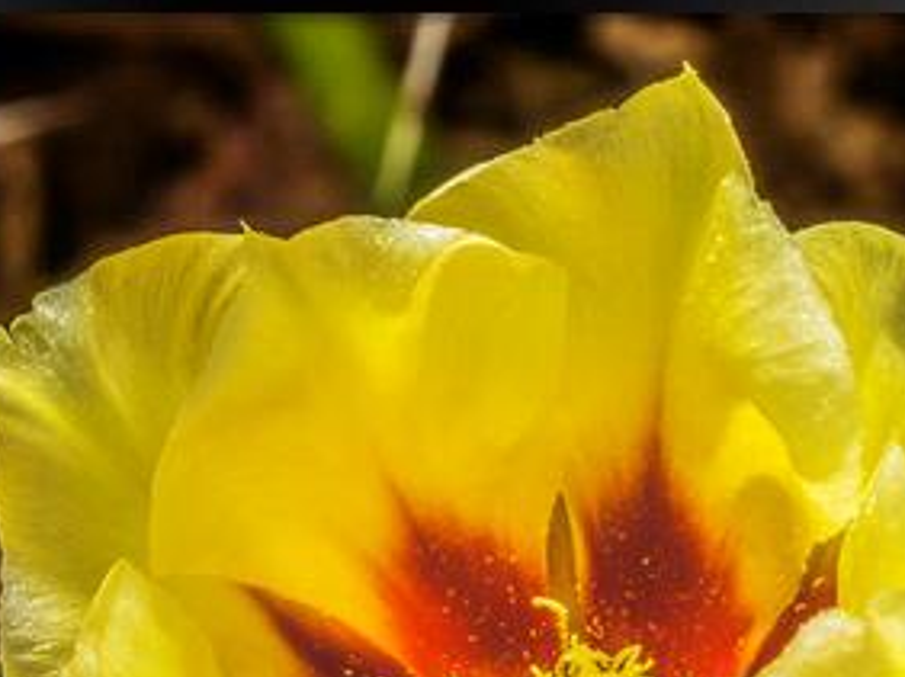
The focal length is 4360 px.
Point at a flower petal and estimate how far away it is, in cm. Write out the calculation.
Pixel: (678, 373)
Endpoints: (620, 110), (742, 668)
Span in the image = √((742 - 620)² + (668 - 110)²) = 571 px
Real span ≈ 4.0 cm
Distance from the camera = focal length × real span / span in the image = 4360 × 4.0 / 571 = 30.5 cm
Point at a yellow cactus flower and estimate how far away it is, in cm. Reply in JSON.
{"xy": [518, 649], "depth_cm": 32.6}
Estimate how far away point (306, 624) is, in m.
0.321
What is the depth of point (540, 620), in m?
0.326
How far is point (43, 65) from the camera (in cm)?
35.3
